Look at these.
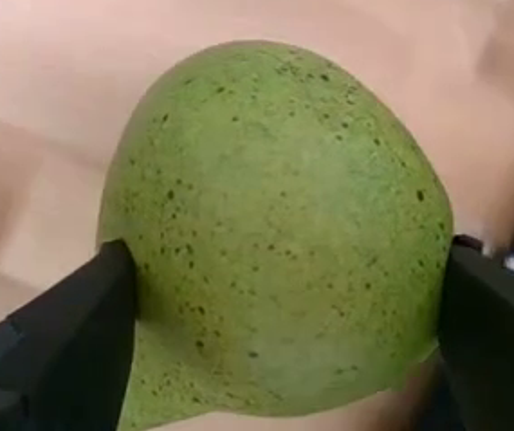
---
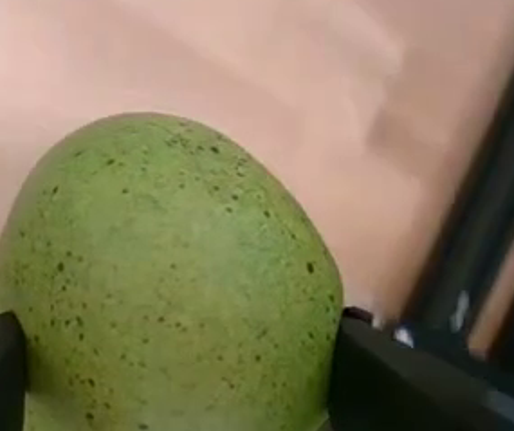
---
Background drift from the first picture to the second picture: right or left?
left

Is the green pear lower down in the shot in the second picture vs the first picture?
yes

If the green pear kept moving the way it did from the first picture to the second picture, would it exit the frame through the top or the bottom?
the bottom

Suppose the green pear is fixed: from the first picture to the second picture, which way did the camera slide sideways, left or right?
right

